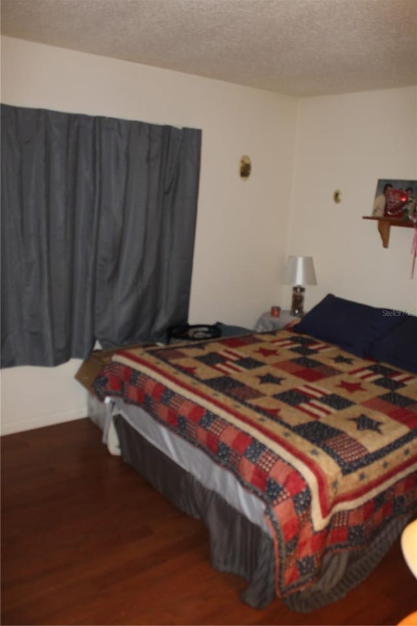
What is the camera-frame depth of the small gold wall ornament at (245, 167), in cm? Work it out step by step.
Opposite edges: (246, 155), (245, 180)
Actual size parallel to the image plane ≈ 19.7 cm
Apparent size = √((246 − 245)² + (180 − 155)²) = 25 px
Focal length ≈ 530 px
Depth = focal length × actual size / apparent size = 530 × 19.7 / 25 = 417.6 cm
